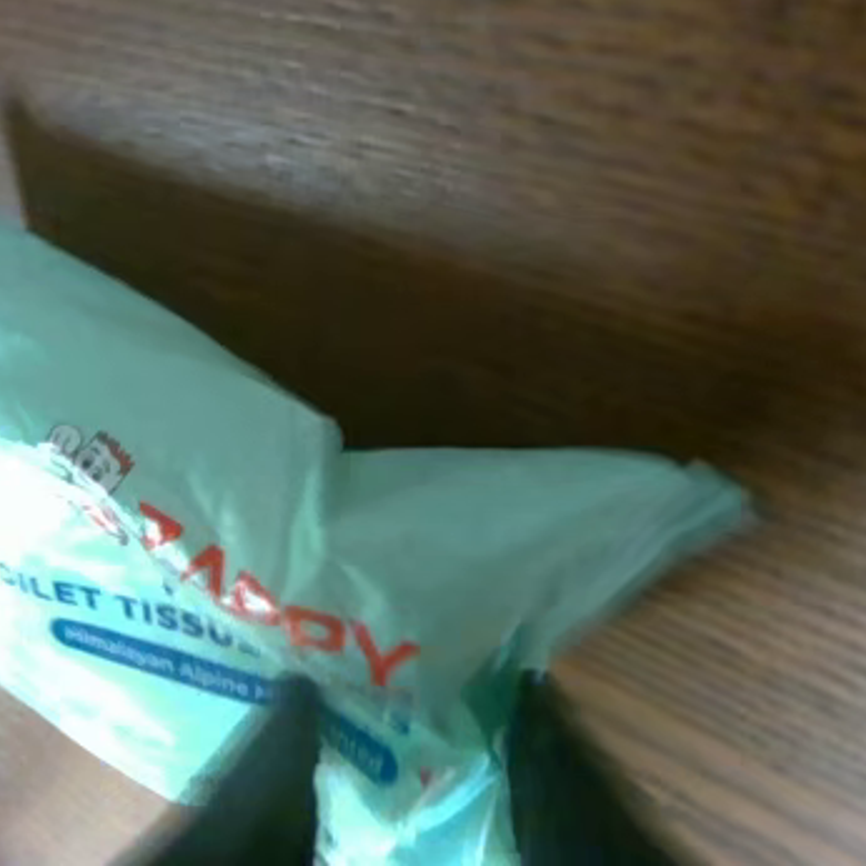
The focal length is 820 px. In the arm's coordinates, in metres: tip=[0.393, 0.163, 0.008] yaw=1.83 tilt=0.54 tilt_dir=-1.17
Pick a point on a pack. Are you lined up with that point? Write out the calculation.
Pack: at (409, 767)
Where the gripper would land: (411, 710)
Gap right in the image ≈ 0.005 m
Gap up in the image ≈ 0.003 m
Image right, in the arm's axes = (cos(yaw), sin(yaw)) = (cos(1.83), sin(1.83)) = (-0.256, 0.967)
Image up, in the arm's axes = (-sin(yaw), cos(yaw)) = (-0.967, -0.256)
Move = gap right * image right + gap up * image up = 0.005 * (-0.256, 0.967) + 0.003 * (-0.967, -0.256) = (-0.004, 0.004) m
New position = tip + move = (0.393, 0.163) + (-0.004, 0.004) = (0.389, 0.167) m
Length of the move = sqrt((-0.004)^2 + 0.004^2) = 0.006 m
Lined up (within 0.02 m)? 0.006 < 0.02, so yes
